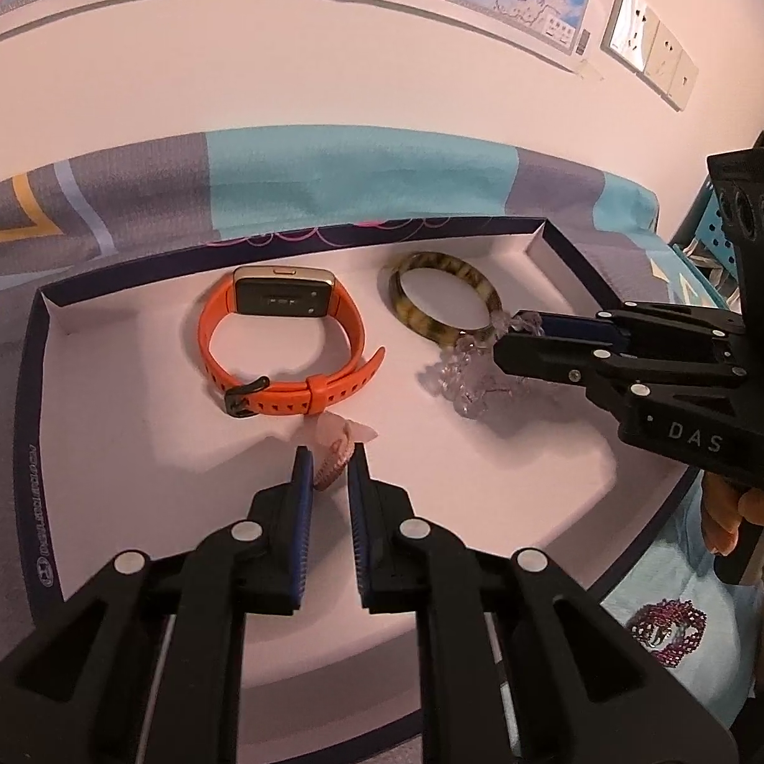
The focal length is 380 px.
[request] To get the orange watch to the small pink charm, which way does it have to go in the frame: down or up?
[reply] Down
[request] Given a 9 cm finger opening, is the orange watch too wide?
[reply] Nope
